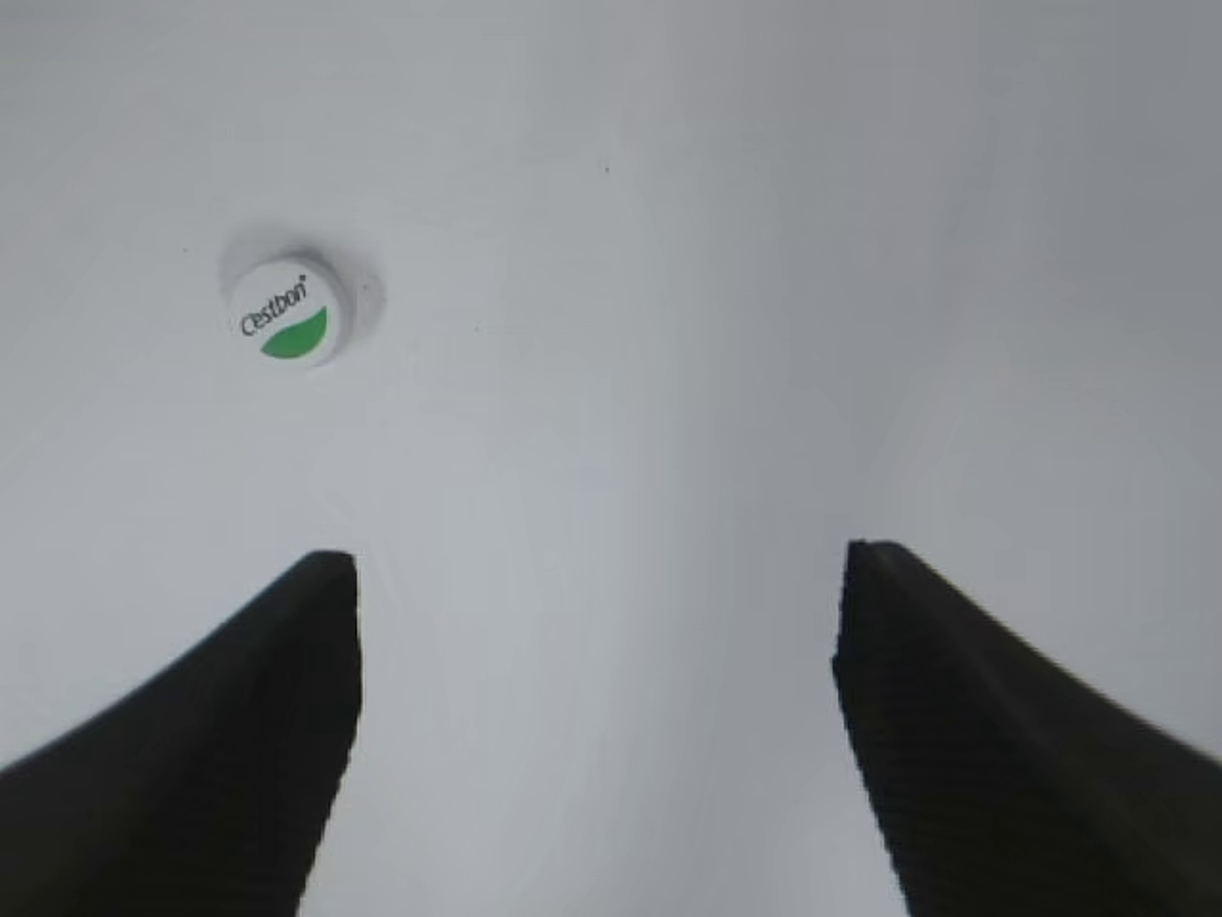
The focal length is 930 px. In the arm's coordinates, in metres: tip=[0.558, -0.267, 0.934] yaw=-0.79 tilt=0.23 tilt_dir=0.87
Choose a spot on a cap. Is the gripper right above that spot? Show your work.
Cap: pixel (293, 316)
Going straight down, the gripper lands at: (608, 412)
Offset right in the picture: about -0.081 m
Offset up in the picture: about 0.028 m
Picture right, in the arm's axes = (cos(yaw), sin(yaw)) = (cos(-0.79), sin(-0.79)) = (0.704, -0.710)
Picture up, in the arm's axes = (-sin(yaw), cos(yaw)) = (0.710, 0.704)
Move = offset right * picture right + offset up * picture up = -0.081 * (0.704, -0.710) + 0.028 * (0.710, 0.704) = (-0.037, 0.077) m
New position = tip + move = (0.558, -0.267) + (-0.037, 0.077) = (0.521, -0.190) m
Distance to move = sqrt((-0.037)^2 + 0.077^2) = 0.085 m
Lined up (within 0.02 m)? 0.085 >= 0.02, so no
